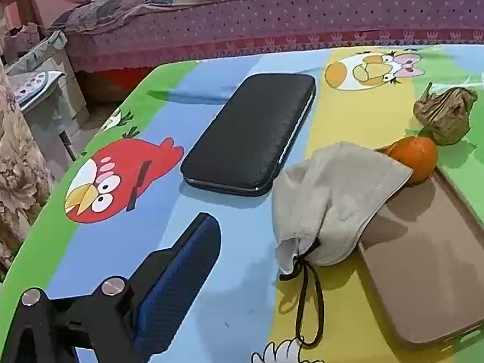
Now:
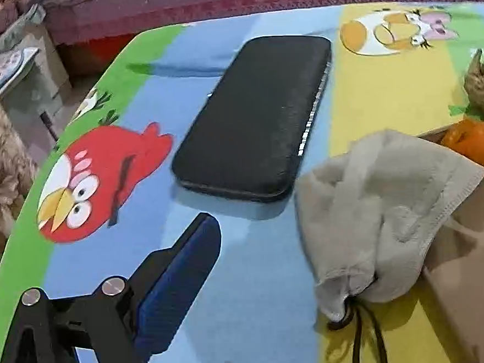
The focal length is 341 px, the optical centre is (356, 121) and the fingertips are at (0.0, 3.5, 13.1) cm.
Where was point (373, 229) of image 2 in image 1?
[320, 209]
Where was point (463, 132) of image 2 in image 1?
[400, 144]
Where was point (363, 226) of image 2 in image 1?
[312, 206]
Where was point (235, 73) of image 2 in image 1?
[235, 102]
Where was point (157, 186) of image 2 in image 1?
[168, 183]
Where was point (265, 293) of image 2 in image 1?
[241, 257]
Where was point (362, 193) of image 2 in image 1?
[315, 184]
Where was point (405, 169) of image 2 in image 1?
[349, 168]
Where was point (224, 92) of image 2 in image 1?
[225, 115]
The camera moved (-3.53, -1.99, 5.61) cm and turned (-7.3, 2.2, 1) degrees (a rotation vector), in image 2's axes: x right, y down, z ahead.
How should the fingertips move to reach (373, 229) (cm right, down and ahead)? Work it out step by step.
In image 1: (320, 209)
Lens distortion: small
Corrected for the turn = (320, 209) rotated by (7.3, -2.2, -1) degrees = (309, 165)
Shift in x = 309 − 373 = -64 px
Pixels from centre = 309 − 356 = -47 px
Depth = (focal length × move right − pixels from centre × move ahead) / shift = (341 × (-3.53) − (-47) × 5.61) / (-64) = (-1203.73 − (-263.67)) / (-64) = -940.06 / (-64) = 14.7 cm
Right of the camera ≈ 0.8 cm
Down from the camera ≈ 4.8 cm
From the fingertips = (right, down, depth) − fingertips = (0.8, 4.8, 14.7) − (0.0, 3.5, 13.1) = (0.8, 1.3, 1.6) cm
Would closing now pinch that exact spot? maybe
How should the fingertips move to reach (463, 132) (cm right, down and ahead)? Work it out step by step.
In image 1: (400, 144)
Lens distortion: small
Corrected for the turn = (400, 144) rotated by (7.3, -2.2, -1) degrees = (387, 100)
Shift in x = 387 − 463 = -76 px
Pixels from centre = 387 − 356 = 31 px
Depth = (focal length × move right − pixels from centre × move ahead) / shift = (341 × (-3.53) − 31 × 5.61) / (-76) = (-1203.73 − 173.91) / (-76) = -1377.64 / (-76) = 18.1 cm
Right of the camera ≈ 5.9 cm
Down from the camera ≈ 0.6 cm
From the fingertips = (right, down, depth) − fingertips = (5.9, 0.6, 18.1) − (0.0, 3.5, 13.1) = (5.9, -2.9, 5.0) cm
Would closing now pinch that exact spot? no
